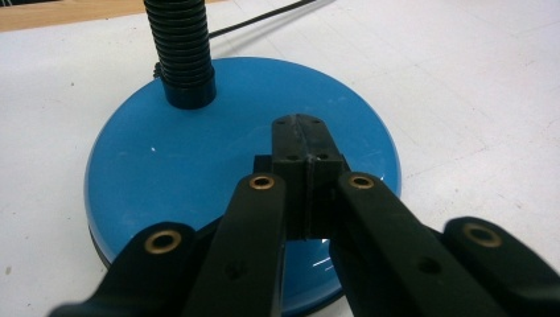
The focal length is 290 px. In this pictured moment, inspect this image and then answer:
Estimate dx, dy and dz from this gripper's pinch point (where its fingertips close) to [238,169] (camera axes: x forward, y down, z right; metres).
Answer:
(0.009, 0.009, -0.022)

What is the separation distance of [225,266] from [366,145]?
97mm

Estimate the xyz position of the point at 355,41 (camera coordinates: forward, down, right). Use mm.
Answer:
(236, -97, 63)

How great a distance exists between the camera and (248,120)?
5.31 inches

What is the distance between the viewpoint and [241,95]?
146 millimetres

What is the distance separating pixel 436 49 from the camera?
0.24 m

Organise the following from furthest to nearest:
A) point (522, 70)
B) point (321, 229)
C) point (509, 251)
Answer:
point (522, 70) > point (321, 229) > point (509, 251)

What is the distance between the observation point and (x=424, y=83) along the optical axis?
0.669 ft

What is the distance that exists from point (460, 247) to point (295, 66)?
131 mm

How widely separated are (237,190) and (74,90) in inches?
6.44

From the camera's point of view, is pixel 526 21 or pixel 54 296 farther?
pixel 526 21

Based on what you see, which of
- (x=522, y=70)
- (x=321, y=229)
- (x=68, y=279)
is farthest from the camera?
(x=522, y=70)

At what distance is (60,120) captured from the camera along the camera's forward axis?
16.1 centimetres

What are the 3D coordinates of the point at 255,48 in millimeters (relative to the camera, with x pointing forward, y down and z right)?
(220, -85, -19)

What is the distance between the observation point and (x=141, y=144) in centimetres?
12.2

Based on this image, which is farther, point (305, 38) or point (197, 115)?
point (305, 38)

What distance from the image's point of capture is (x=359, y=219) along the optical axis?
64mm

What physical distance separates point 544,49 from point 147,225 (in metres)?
0.33

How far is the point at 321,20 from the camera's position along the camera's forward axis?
0.26m

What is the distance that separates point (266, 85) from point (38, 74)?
15.3 centimetres

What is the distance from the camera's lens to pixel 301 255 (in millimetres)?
97

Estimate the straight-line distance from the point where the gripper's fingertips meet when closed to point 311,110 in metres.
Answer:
0.04

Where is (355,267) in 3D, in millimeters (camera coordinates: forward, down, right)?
(70, 27, 19)

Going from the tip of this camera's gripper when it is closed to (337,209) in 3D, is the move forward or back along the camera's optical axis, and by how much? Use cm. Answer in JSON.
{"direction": "back", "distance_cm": 2.8}

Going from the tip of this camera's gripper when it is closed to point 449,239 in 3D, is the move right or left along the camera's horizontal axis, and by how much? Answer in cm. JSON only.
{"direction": "right", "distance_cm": 3.2}

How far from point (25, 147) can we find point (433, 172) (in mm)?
215

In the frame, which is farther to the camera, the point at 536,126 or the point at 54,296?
the point at 536,126
